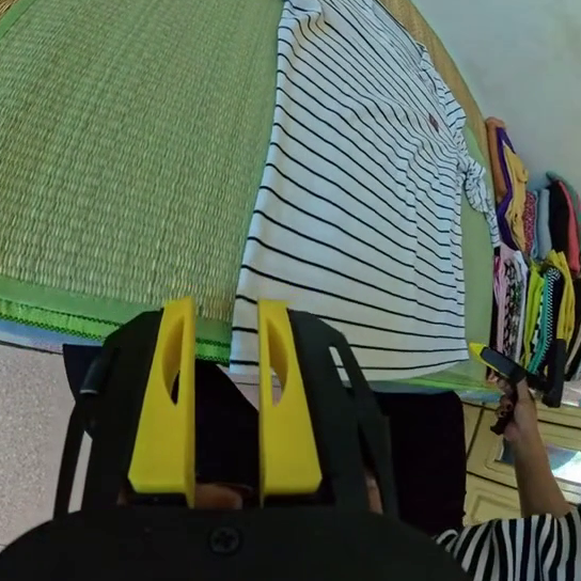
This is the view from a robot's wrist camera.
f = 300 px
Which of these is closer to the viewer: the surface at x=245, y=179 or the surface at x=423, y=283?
That would be the surface at x=245, y=179.
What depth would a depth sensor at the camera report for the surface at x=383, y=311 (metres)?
0.465 m from the camera.
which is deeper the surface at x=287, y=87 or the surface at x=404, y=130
The surface at x=404, y=130 is the farther one.
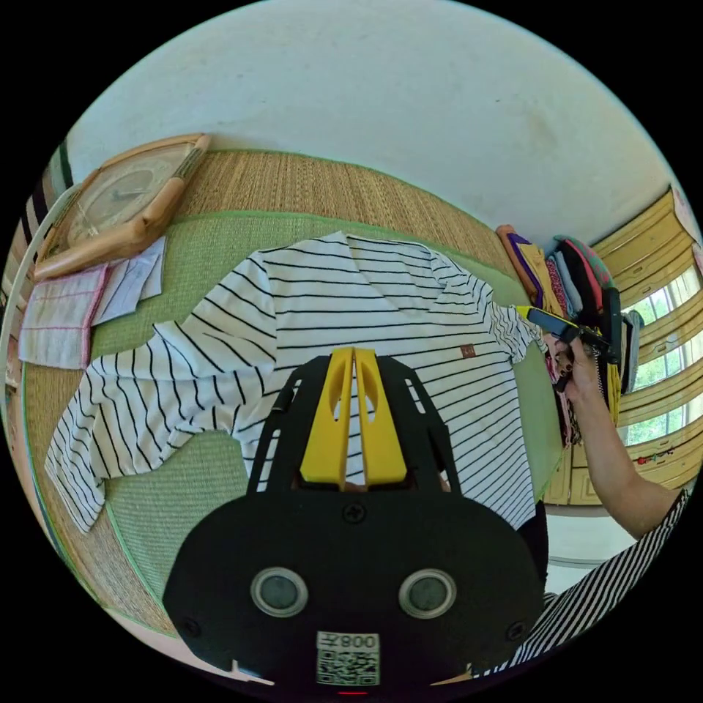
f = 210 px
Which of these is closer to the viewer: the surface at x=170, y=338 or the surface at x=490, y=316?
That would be the surface at x=170, y=338.
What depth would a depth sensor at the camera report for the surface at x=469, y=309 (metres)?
0.526 m from the camera.
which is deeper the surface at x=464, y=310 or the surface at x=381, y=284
The surface at x=464, y=310 is the farther one.
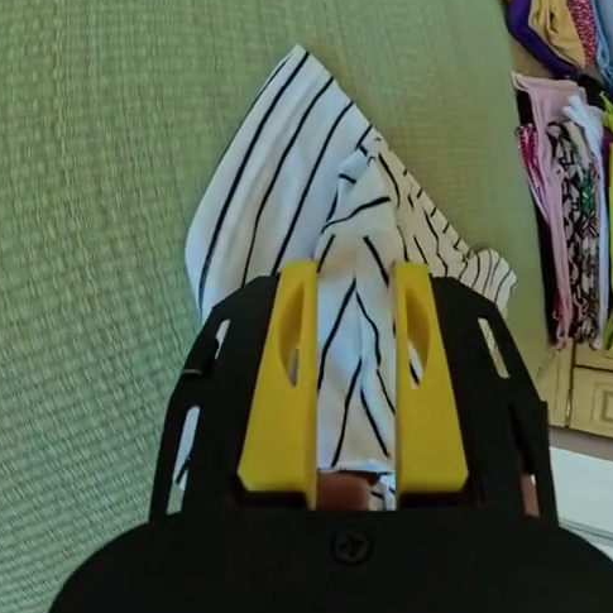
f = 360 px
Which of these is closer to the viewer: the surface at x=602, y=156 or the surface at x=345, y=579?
That would be the surface at x=345, y=579.
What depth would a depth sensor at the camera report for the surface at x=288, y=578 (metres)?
0.047 m from the camera.
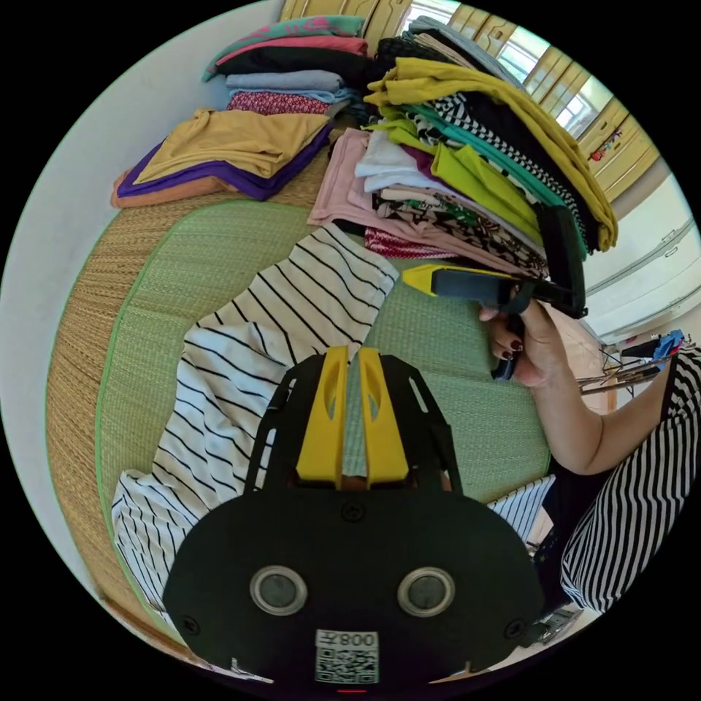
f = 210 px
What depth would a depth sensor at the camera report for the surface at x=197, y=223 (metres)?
0.274 m from the camera.
